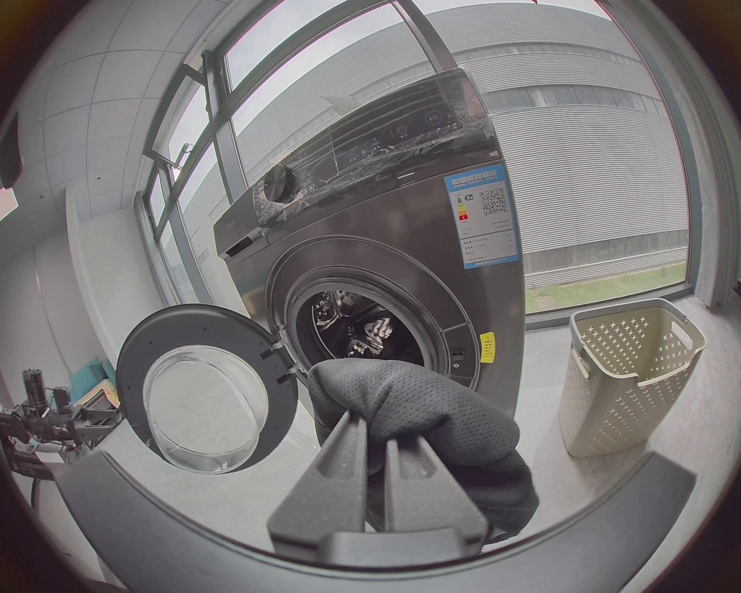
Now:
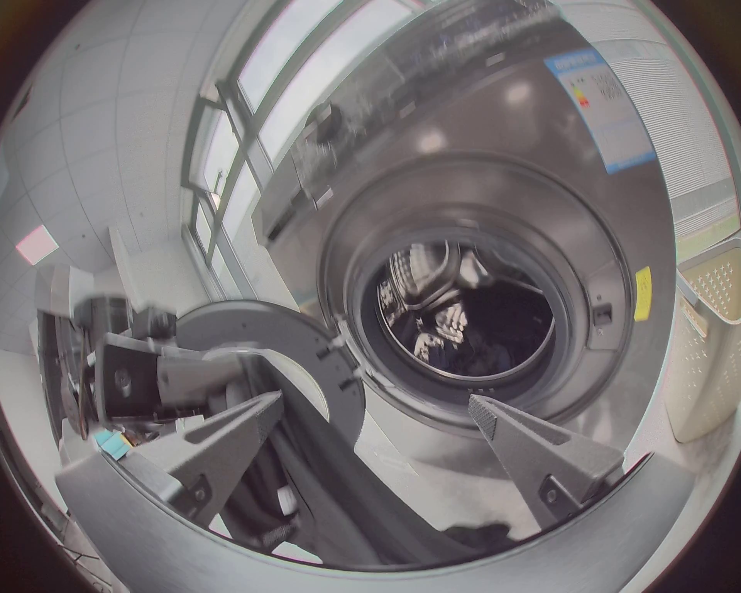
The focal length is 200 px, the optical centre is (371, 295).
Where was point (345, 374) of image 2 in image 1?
[282, 371]
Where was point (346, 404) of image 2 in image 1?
[282, 395]
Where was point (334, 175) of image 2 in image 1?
[283, 225]
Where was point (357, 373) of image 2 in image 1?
[292, 370]
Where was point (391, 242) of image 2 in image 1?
[319, 285]
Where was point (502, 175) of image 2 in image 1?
[392, 259]
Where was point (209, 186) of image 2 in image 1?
[171, 157]
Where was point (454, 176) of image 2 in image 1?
[362, 253]
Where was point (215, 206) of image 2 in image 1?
[174, 179]
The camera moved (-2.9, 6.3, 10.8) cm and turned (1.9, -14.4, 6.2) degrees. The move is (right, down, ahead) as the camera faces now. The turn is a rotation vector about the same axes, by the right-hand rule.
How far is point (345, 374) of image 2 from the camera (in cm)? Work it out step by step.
Match in image 1: (282, 371)
Lens distortion: too large to triangulate
Estimated depth ~ 35.7 cm
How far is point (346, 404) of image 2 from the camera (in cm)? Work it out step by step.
Match in image 1: (282, 395)
Lens distortion: too large to triangulate
Estimated depth ~ 35.5 cm
